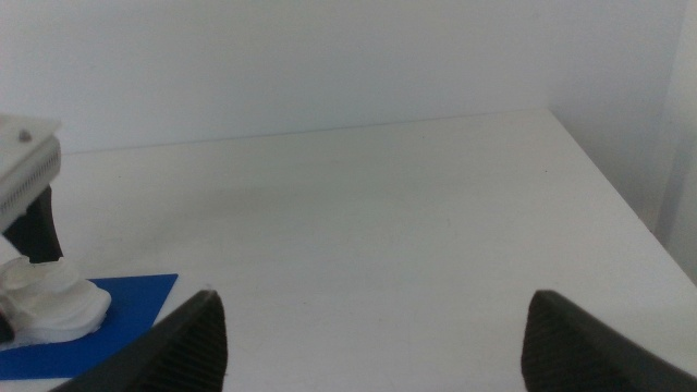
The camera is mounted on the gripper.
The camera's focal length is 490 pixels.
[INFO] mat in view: yep
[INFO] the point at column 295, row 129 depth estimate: 64 centimeters
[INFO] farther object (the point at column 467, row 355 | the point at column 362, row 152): the point at column 362, row 152
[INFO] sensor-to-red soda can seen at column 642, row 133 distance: no red soda can visible
